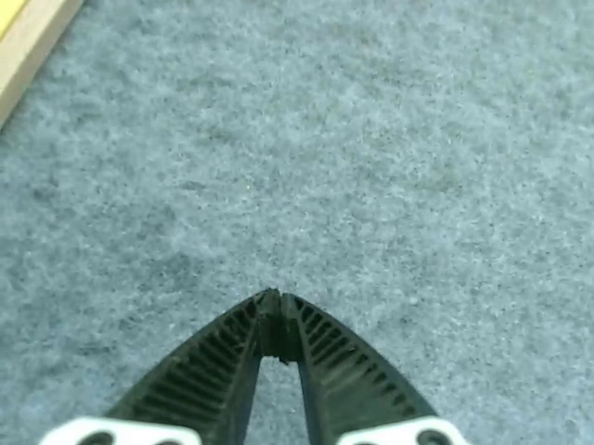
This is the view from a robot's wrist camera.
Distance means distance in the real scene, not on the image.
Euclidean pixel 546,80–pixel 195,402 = 19.0 centimeters
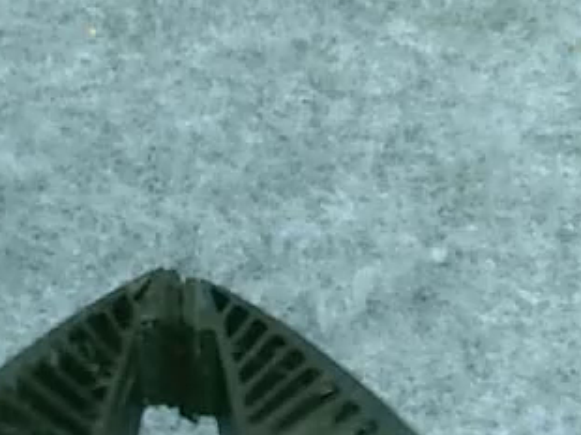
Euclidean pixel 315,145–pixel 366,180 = 1.1 centimeters
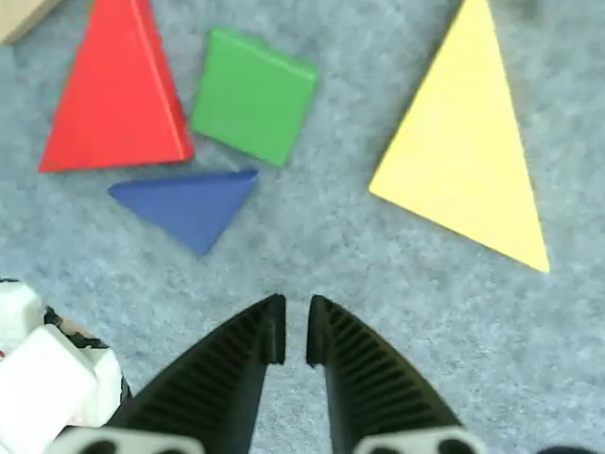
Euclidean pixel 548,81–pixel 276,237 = 11.0 centimeters
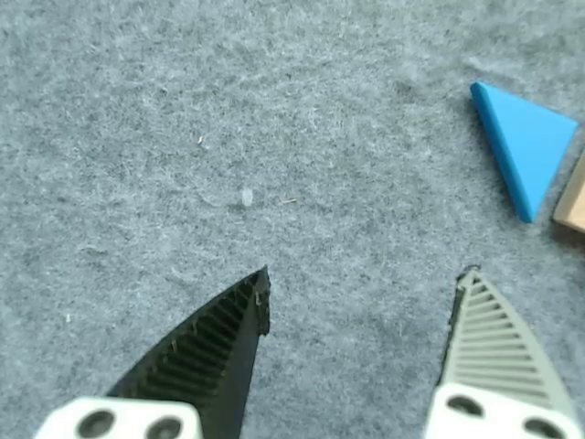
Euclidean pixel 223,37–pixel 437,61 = 7.2 centimeters
